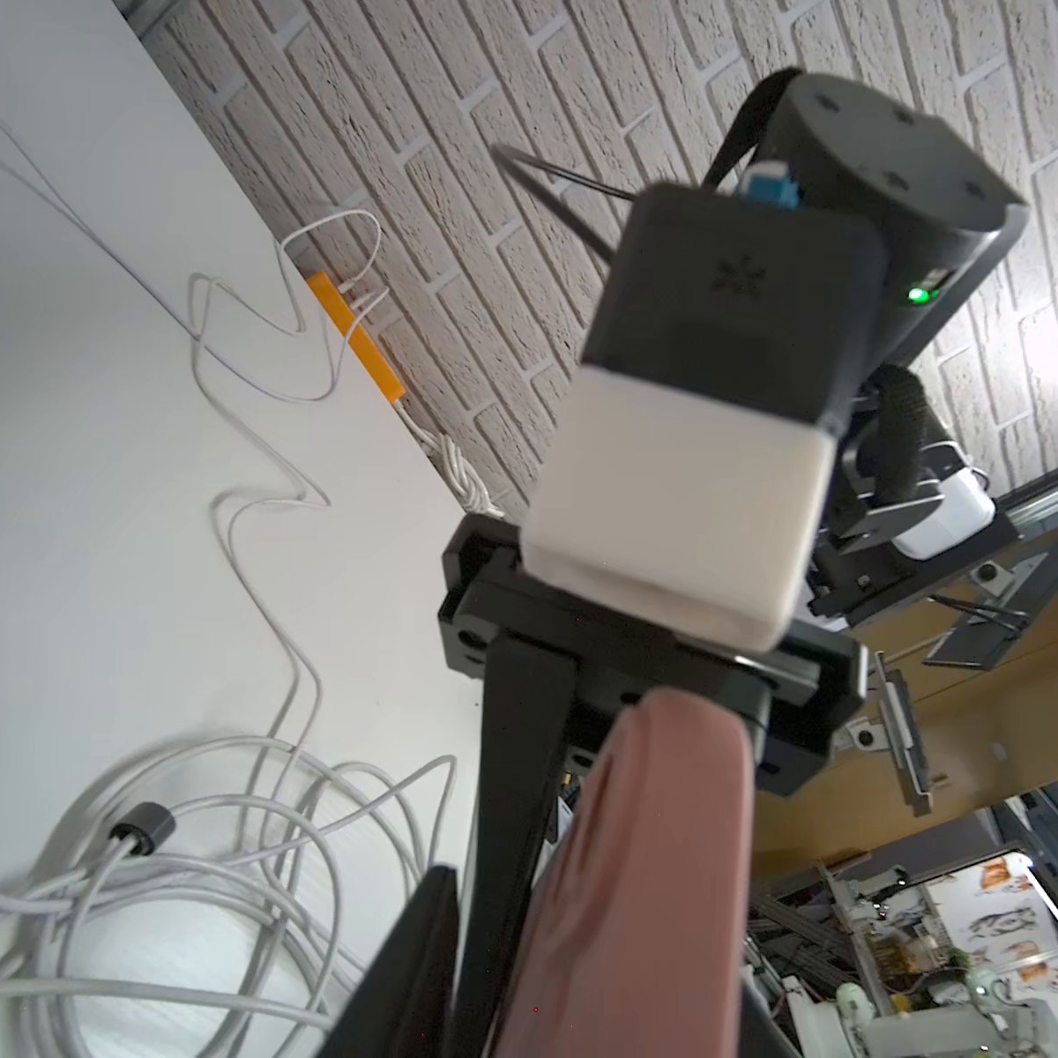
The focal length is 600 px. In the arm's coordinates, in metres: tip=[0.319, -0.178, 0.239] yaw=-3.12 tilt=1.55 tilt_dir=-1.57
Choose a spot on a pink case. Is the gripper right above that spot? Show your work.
Pink case: pixel (625, 982)
Spot straight below the gripper: (517, 900)
Error right in the image ≈ -0.025 m, after correcting for the viewing angle (in raw pixels, the point is right of the landing spot)
Error up in the image ≈ -0.031 m
Image right, in the arm's axes = (cos(yaw), sin(yaw)) = (cos(-3.12), sin(-3.12)) = (-1.000, -0.022)
Image up, in the arm's axes = (-sin(yaw), cos(yaw)) = (0.022, -1.000)
Move = error right × image right + error up × image up = -0.025 × (-1.000, -0.022) + (-0.031) × (0.022, -1.000) = (0.024, 0.032) m
New position = tip + move = (0.319, -0.178) + (0.024, 0.032) = (0.343, -0.146) m
Length of the move = √(0.024² + 0.032²) = 0.040 m
Lined up (within 0.02 m)? 0.040 ≥ 0.02, so no
